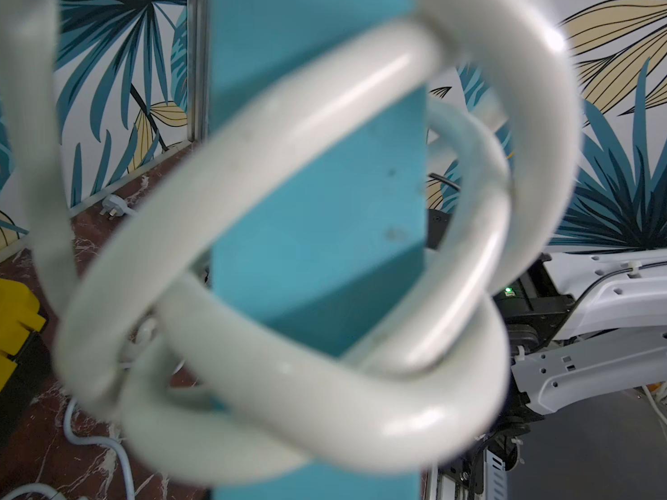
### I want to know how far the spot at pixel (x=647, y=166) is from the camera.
Somewhere near 20.7in.

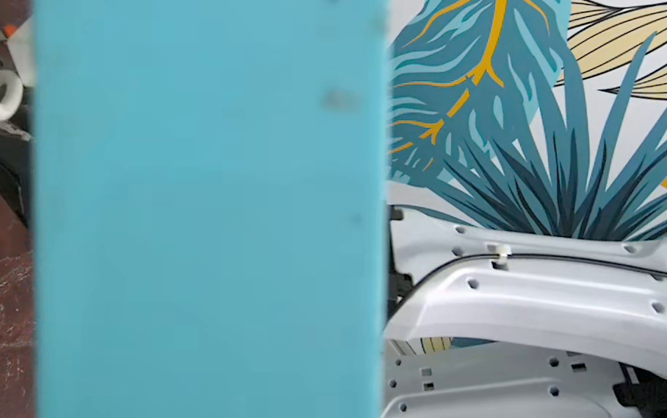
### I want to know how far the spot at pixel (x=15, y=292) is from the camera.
Somewhere near 15.4in.

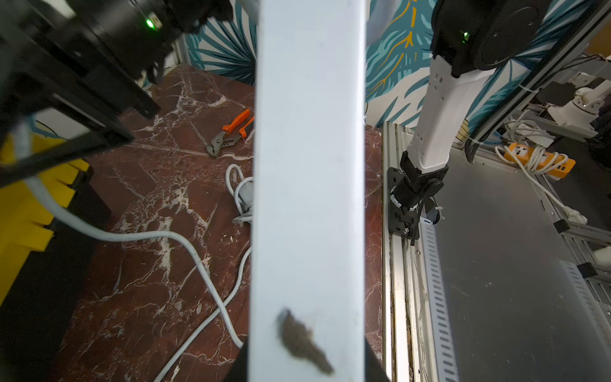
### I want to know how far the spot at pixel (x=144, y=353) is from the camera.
Somewhere near 11.9in.

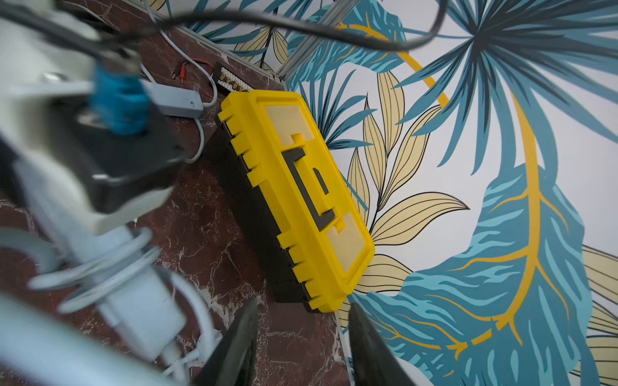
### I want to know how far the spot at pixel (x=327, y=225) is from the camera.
Somewhere near 14.1in.

